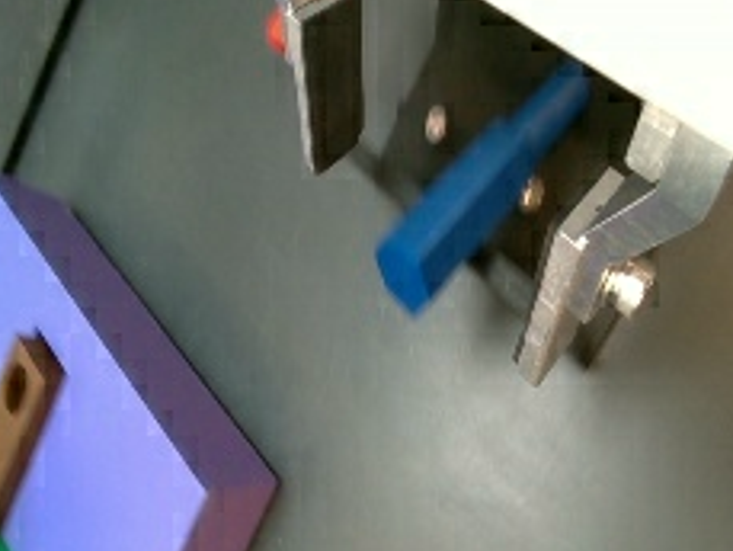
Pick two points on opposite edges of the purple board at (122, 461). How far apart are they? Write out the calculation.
Actual size: about 11.6 cm
Edges: (33, 461), (260, 461)
Apparent size = 260 - 33 = 227 px
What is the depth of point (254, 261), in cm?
27.6
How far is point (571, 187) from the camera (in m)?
0.204
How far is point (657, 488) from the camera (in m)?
0.189
